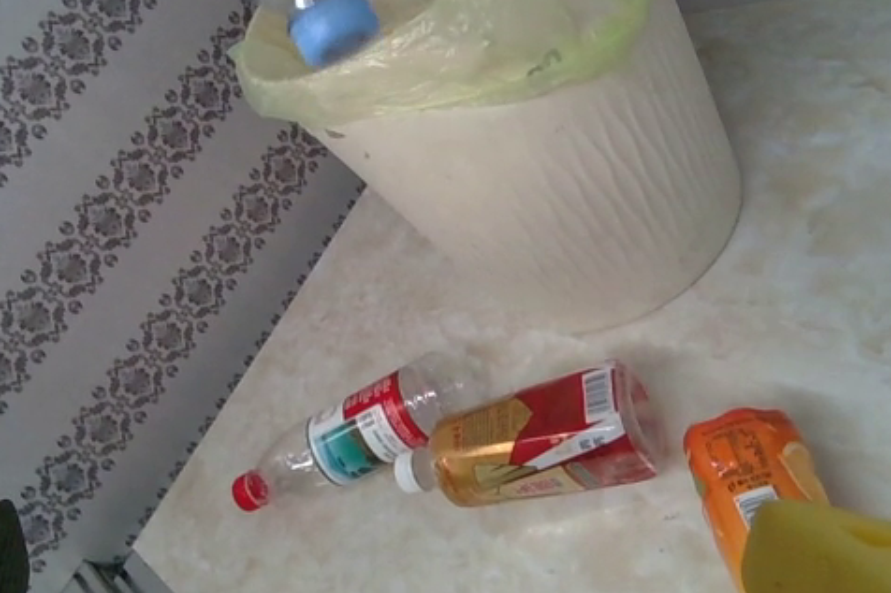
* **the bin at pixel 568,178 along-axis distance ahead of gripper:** 34.4 cm.
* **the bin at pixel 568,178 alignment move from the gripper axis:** Right 11.2 cm, then down 7.3 cm.
